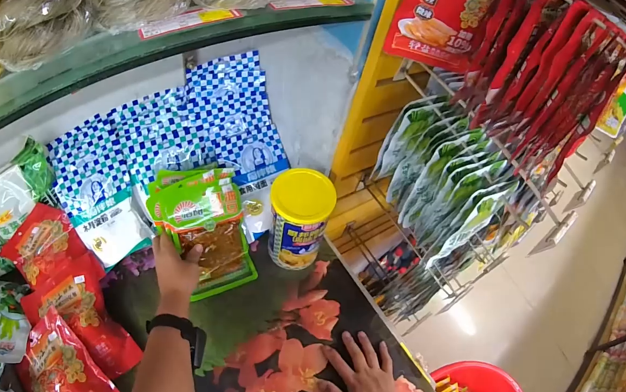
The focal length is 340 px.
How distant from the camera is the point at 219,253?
61.3 cm

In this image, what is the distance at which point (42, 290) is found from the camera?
472mm

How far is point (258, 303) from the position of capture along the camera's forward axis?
1.926 feet

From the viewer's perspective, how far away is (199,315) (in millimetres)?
560

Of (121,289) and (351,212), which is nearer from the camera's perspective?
(121,289)

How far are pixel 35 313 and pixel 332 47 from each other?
0.70 m

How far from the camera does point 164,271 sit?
0.49 metres

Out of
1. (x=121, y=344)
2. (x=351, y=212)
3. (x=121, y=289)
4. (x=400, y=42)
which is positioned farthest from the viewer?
(x=351, y=212)

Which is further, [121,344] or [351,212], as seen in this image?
[351,212]

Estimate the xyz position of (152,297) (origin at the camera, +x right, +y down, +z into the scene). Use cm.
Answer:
(-31.5, 19.6, 57.7)

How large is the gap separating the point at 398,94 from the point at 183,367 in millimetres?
493

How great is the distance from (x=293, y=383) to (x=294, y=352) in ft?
0.19

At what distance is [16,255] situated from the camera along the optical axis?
0.49 meters

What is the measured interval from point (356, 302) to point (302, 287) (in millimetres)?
111

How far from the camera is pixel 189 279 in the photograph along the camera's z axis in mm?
509

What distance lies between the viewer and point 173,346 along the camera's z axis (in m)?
0.39

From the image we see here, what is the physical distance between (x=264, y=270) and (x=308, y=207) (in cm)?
19.7

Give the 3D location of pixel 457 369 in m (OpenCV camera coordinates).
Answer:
(0.430, 0.515, 0.829)

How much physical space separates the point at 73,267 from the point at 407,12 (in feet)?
2.21

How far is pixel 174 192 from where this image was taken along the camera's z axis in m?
0.54

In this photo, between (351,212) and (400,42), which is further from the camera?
(351,212)

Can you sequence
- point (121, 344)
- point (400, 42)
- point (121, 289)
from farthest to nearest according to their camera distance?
point (121, 289), point (121, 344), point (400, 42)

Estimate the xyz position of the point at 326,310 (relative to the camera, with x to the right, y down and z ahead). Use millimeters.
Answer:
(26, 216, 606)
